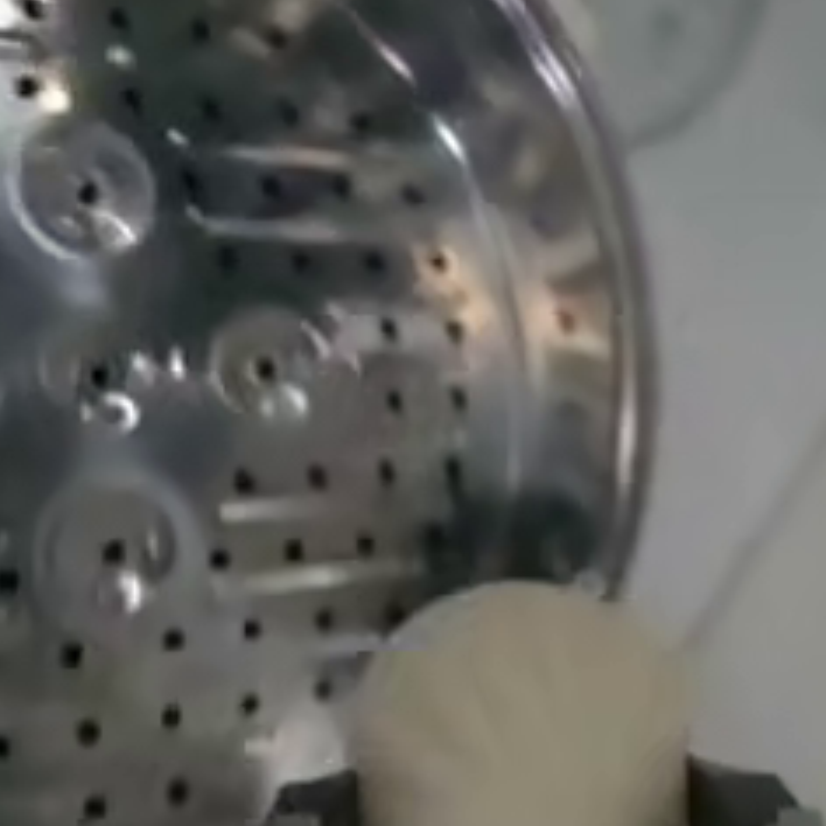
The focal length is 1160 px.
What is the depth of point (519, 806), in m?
0.212
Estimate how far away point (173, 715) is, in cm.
34.7
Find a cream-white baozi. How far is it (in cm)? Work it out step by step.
Pixel: (523, 729)
Edge pixels: (348, 742), (687, 742)
Size in pixels = 687 - 348 = 339 px
Physical size ≈ 6.6 cm
Depth = focal length * physical size / size in pixels = 1160 * 6.6 / 339 = 22.6 cm
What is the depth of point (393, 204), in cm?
37.1
